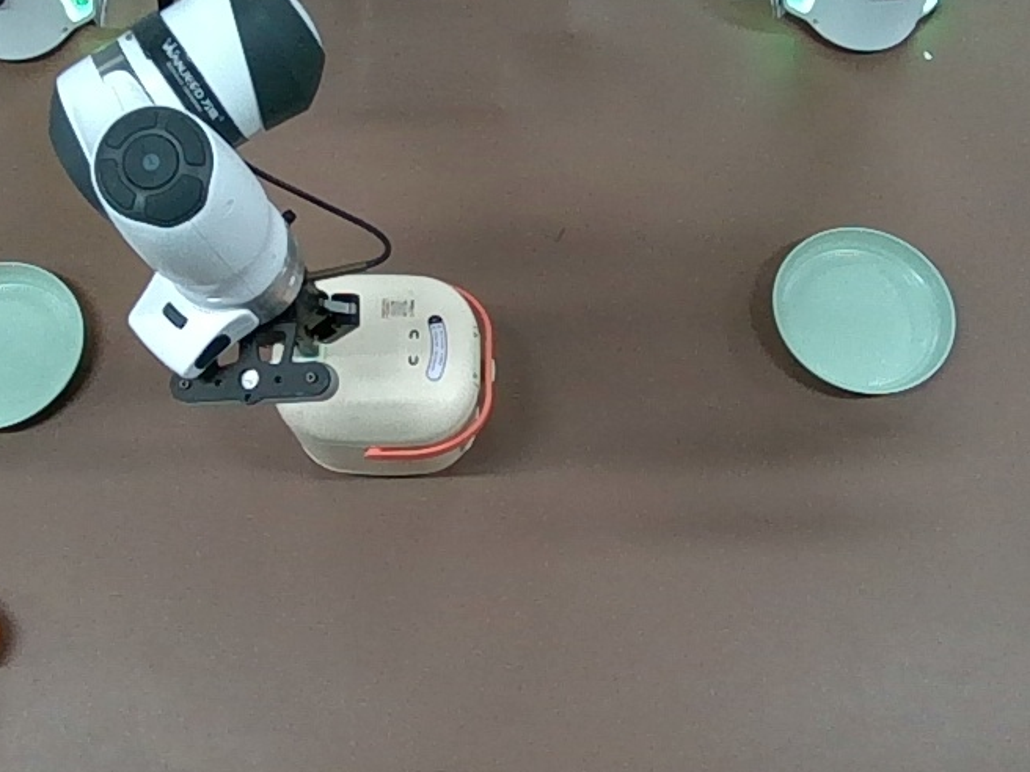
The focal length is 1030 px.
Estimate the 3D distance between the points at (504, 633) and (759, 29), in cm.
80.9
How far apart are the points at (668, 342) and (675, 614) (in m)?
0.30
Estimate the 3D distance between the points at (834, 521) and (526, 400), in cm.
34.2
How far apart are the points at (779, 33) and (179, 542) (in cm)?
94.1
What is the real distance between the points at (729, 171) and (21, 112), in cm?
85.7
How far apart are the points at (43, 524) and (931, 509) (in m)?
0.93
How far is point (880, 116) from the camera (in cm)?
123.8
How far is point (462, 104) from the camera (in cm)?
124.5
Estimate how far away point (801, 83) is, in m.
1.26
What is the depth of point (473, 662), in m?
1.03
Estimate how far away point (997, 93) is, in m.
1.25
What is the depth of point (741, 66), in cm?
127.1
